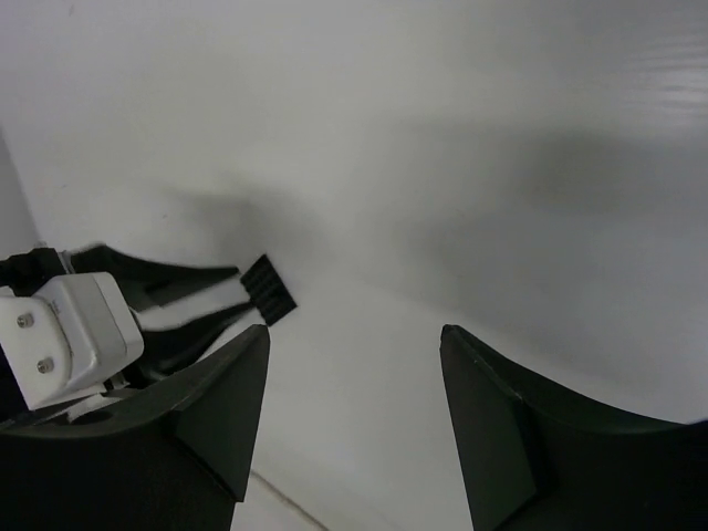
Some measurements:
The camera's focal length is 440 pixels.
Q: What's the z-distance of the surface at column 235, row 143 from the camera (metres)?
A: 0.309m.
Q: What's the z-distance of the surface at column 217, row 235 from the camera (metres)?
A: 0.365m.
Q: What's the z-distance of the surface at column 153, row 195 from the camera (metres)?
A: 0.413m.
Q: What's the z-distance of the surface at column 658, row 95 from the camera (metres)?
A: 0.152m.
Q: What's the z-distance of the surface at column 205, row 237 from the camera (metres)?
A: 0.379m.
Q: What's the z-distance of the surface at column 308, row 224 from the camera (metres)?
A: 0.290m.
